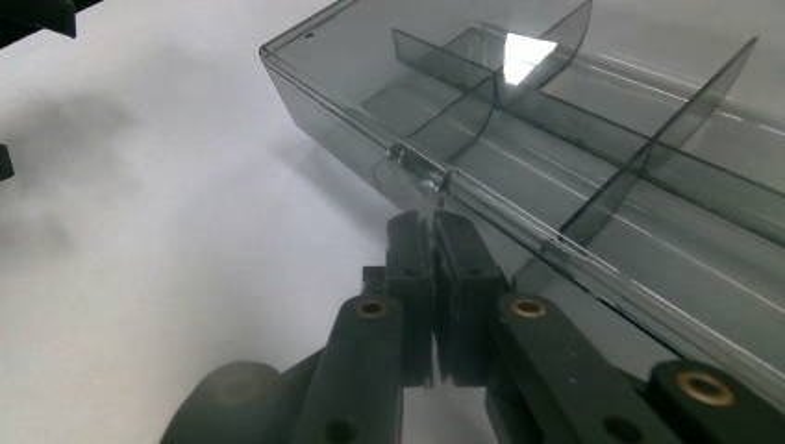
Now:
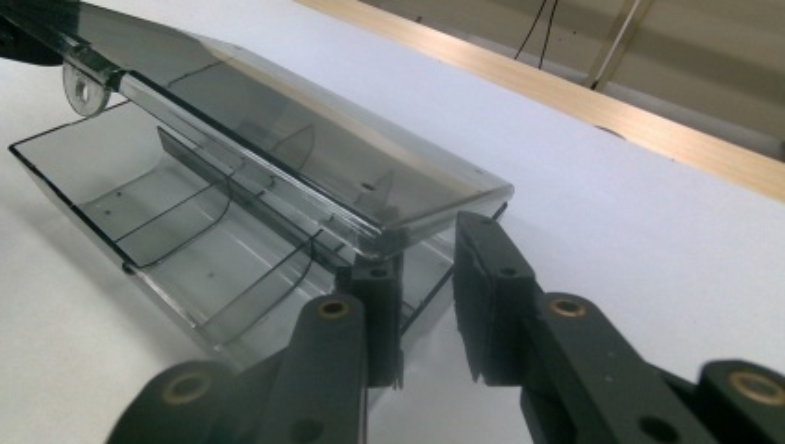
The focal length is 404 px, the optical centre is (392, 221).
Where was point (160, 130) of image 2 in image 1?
[396, 32]
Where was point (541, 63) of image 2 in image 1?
out of view
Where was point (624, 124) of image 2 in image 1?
out of view
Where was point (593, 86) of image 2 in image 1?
out of view
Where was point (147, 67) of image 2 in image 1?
out of view
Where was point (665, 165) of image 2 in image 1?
out of view
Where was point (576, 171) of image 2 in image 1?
out of view
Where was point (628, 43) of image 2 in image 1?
out of view
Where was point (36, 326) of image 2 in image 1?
[304, 262]
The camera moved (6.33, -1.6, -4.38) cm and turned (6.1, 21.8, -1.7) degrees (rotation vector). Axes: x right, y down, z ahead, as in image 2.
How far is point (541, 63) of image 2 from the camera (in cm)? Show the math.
Match in image 1: out of view, so can't triangulate
Depth: about 134.7 cm
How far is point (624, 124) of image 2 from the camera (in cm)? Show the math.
Match in image 1: out of view, so can't triangulate
Depth: about 36.3 cm
